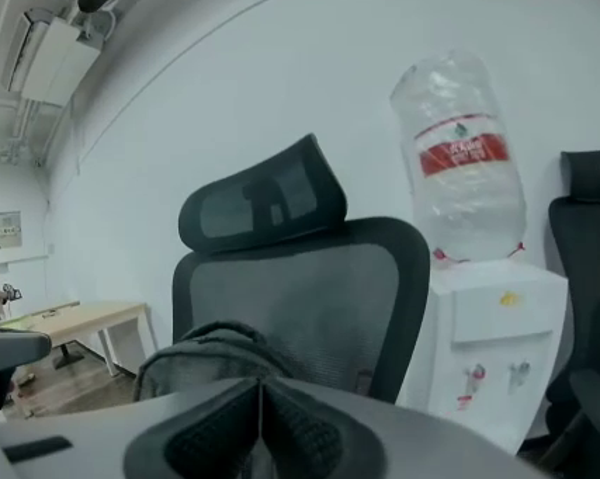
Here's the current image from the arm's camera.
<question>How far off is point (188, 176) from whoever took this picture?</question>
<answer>0.723 m</answer>
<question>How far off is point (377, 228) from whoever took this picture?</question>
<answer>0.256 m</answer>
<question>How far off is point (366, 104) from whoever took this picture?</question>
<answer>0.535 m</answer>
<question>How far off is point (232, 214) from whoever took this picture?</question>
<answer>0.352 m</answer>
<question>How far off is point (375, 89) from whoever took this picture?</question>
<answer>0.523 m</answer>
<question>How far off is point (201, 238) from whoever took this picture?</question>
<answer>0.375 m</answer>
